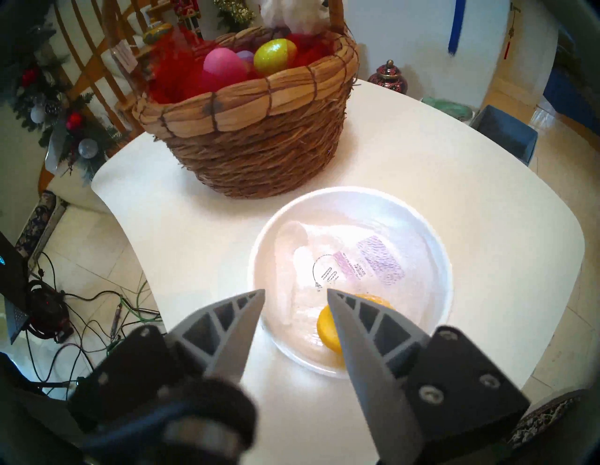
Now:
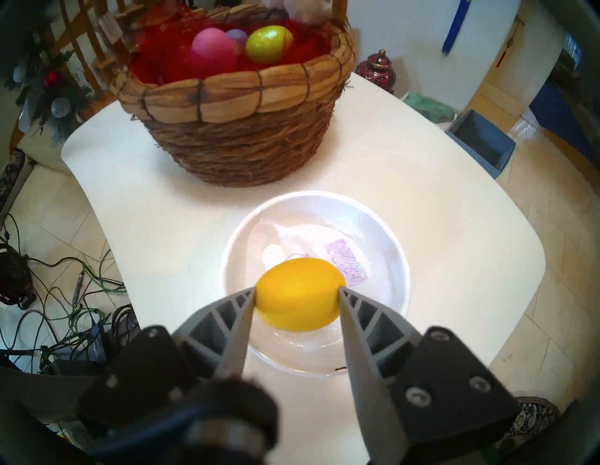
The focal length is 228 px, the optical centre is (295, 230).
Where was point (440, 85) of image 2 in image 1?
[453, 85]
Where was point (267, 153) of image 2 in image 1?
[284, 158]
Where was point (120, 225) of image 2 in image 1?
[150, 244]
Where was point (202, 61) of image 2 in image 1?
[214, 78]
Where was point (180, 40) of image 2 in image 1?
[193, 65]
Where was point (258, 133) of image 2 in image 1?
[273, 139]
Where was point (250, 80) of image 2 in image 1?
[259, 85]
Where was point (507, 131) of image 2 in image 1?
[528, 122]
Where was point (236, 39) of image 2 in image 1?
[244, 58]
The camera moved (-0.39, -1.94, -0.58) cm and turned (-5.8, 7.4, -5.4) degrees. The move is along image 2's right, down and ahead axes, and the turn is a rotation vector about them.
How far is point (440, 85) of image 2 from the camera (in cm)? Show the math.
Same point in image 1: (453, 85)
Lens distortion: too large to triangulate
Estimated depth: about 107.8 cm
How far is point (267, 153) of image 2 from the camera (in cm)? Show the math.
Same point in image 1: (284, 158)
Lens distortion: small
Without the rotation = (284, 158) rotated by (5.8, -7.4, 5.4) degrees = (262, 128)
Shift in y = 128 - 153 = -25 px
Pixels from centre = 128 - 230 = -102 px
Depth = (focal length * move down - pixels from centre * move ahead) / shift = (228 * (-1.94) - (-102) * (-0.58)) / (-25) = (-442.32 - 59.16) / (-25) = -501.48 / (-25) = 20.1 cm
